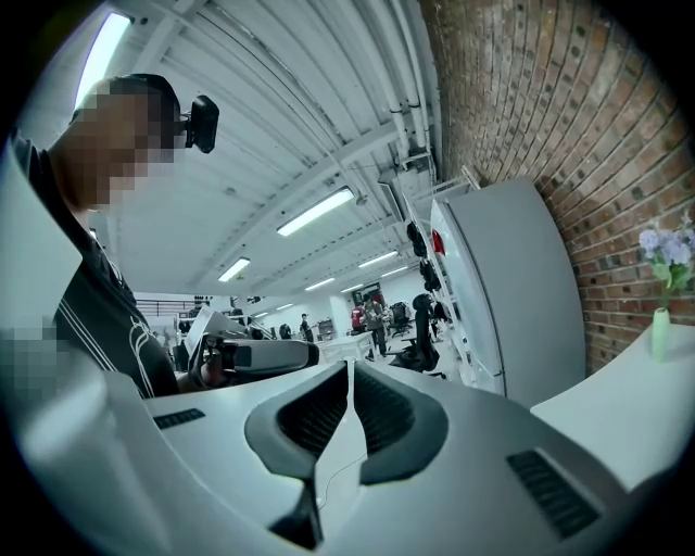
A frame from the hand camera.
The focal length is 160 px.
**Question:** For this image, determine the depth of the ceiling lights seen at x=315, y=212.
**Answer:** around 2.16 meters

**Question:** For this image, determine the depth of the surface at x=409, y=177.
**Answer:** around 1.95 meters

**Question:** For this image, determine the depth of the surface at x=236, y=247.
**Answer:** around 2.64 meters

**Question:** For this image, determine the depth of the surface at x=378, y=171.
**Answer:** around 2.16 meters

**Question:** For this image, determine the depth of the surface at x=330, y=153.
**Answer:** around 1.60 meters

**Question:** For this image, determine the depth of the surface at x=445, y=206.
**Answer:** around 0.68 meters

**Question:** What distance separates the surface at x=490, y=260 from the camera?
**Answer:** around 0.59 meters

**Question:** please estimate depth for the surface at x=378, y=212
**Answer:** around 3.23 meters

